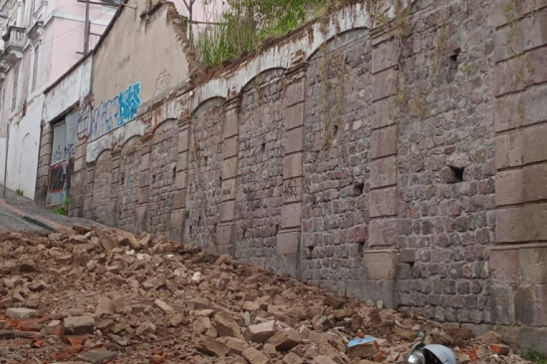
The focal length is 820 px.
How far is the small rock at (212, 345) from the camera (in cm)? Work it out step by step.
Edge pixels: (195, 341), (229, 353)
Actual span ≈ 32.8 cm
Apparent span = √((229 − 195)² + (353 − 341)²) = 36 px
Distance = focal length × actual span / apparent span = 820 × 32.8 / 36 = 747.1 cm
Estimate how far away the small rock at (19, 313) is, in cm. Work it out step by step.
Edge pixels: (5, 313), (38, 313)
Actual span ≈ 34.5 cm
Apparent span = 38 − 5 = 33 px
Distance = focal length × actual span / apparent span = 820 × 34.5 / 33 = 857.3 cm
